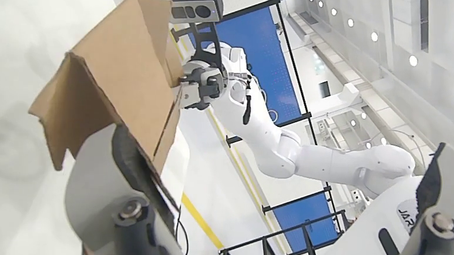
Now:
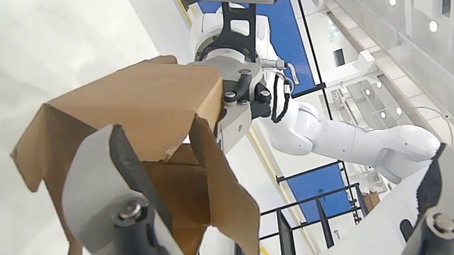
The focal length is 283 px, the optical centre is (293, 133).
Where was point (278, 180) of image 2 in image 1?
[264, 209]
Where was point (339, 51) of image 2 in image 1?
[325, 84]
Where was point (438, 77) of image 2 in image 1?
[420, 108]
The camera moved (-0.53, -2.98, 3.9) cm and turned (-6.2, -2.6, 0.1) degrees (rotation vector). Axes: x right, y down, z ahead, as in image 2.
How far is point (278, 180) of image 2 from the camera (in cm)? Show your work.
Match in image 1: (264, 209)
Lens distortion: small
With the camera's turn undone = (264, 209) rotated by (6.2, 2.6, -0.1) degrees = (278, 177)
Parallax in y = 177 - 180 = -3 px, too small to triangulate
Estimated depth: about 386.0 cm
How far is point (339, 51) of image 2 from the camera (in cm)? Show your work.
Match in image 1: (325, 84)
Lens distortion: small
With the camera's turn undone = (325, 84) rotated by (6.2, 2.6, -0.1) degrees = (339, 51)
Parallax in x = 339 - 339 = 0 px, too small to triangulate
Estimated depth: about 648.0 cm
